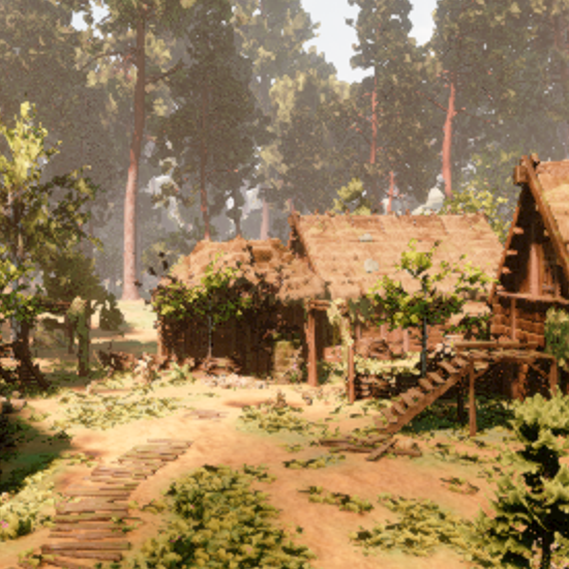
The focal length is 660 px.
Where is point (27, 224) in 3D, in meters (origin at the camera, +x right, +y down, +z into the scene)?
(-14.21, -3.28, 34.78)

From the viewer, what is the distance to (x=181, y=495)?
14.2m

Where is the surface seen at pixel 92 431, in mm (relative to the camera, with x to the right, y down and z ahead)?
(-5833, 4415, 19166)

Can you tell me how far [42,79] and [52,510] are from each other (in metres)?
65.9

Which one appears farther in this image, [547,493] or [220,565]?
[220,565]

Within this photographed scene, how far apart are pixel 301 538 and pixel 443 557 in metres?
2.59

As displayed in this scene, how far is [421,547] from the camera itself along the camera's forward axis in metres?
12.8

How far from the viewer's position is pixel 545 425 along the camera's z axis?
31.7 ft

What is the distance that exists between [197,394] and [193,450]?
753cm

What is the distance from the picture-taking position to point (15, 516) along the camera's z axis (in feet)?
39.3

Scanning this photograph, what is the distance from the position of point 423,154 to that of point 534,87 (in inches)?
661

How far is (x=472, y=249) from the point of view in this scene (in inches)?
1625

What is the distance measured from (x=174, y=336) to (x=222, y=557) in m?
23.2

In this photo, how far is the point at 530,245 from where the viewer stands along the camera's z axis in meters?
23.0

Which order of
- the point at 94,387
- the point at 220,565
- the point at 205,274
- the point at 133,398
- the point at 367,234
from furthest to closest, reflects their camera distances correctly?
the point at 367,234
the point at 205,274
the point at 94,387
the point at 133,398
the point at 220,565

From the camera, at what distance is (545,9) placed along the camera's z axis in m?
81.2

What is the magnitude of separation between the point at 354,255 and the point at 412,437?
20339 mm

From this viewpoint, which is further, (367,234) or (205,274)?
(367,234)

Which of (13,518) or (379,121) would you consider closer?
(13,518)

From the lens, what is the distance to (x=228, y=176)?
71.4 metres

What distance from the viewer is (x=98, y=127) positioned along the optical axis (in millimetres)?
73988

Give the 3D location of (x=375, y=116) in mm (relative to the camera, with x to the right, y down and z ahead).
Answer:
(10029, -19548, 79949)

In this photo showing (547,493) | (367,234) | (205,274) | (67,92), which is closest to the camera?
(547,493)
